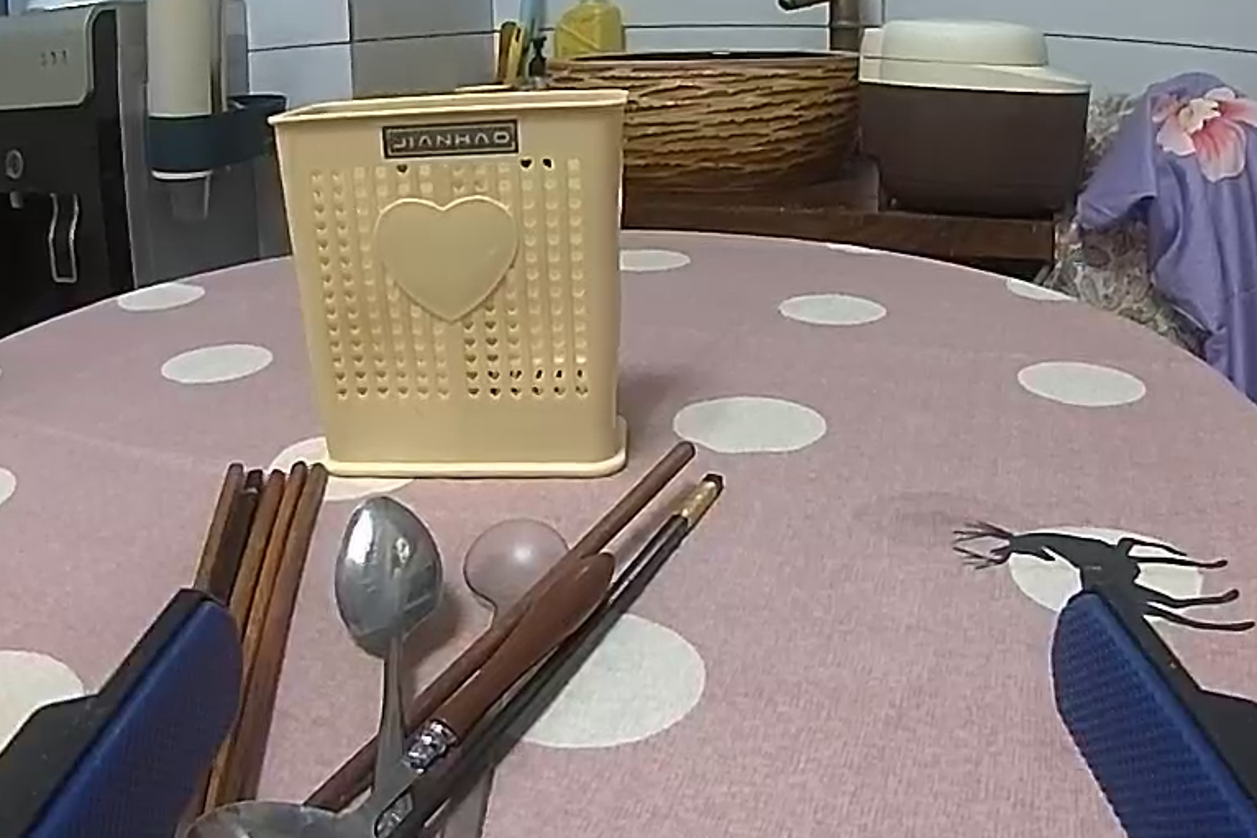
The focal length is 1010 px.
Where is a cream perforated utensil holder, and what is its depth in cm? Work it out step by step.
Position in the image: (455, 230)
Endpoints: (297, 284), (619, 282)
Size in the image = sqrt((619 - 297)**2 + (284 - 282)**2) = 322 px
Actual size ~ 13.2 cm
Distance from the camera = focal length * actual size / size in the image = 1010 * 13.2 / 322 = 41.4 cm
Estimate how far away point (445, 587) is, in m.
0.335
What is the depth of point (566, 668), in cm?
28.8
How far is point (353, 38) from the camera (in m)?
1.158
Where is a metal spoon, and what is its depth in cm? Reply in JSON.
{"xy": [509, 555], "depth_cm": 32.9}
